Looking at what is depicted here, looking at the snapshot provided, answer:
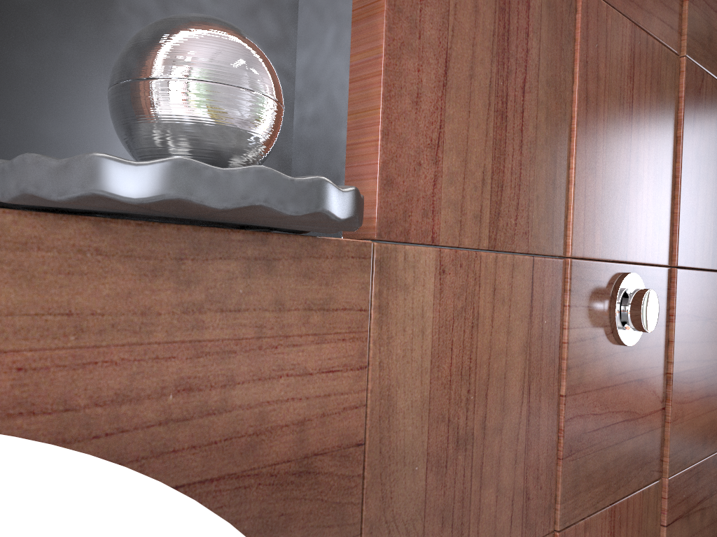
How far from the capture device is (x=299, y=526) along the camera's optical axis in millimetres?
454

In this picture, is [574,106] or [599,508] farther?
[599,508]

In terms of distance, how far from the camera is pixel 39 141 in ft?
1.42

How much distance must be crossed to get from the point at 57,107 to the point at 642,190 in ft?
2.40

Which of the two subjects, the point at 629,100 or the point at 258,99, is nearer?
the point at 258,99

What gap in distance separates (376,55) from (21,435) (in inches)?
14.7

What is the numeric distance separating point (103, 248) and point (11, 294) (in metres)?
0.05

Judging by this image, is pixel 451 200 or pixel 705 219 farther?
pixel 705 219

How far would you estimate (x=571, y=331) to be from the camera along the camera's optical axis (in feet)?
2.38

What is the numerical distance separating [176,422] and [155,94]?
0.64ft

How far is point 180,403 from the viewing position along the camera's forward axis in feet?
1.27

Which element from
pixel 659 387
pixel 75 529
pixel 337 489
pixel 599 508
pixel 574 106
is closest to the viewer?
pixel 75 529

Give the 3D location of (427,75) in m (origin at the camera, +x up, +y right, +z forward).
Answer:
(0.17, 0.06, 0.54)

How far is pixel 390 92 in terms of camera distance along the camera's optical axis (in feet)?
1.67

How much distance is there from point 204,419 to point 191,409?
0.5 inches

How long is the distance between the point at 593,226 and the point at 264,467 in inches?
20.2

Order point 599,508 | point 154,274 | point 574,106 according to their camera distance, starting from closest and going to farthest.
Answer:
point 154,274 → point 574,106 → point 599,508

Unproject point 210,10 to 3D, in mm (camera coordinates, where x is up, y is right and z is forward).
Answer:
(217, -124, 522)

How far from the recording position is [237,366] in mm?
414

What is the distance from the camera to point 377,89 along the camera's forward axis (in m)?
0.51

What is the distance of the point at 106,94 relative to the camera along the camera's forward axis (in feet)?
1.52

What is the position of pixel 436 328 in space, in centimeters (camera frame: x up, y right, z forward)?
(-5, 7, 56)

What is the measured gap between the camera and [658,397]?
0.91 m
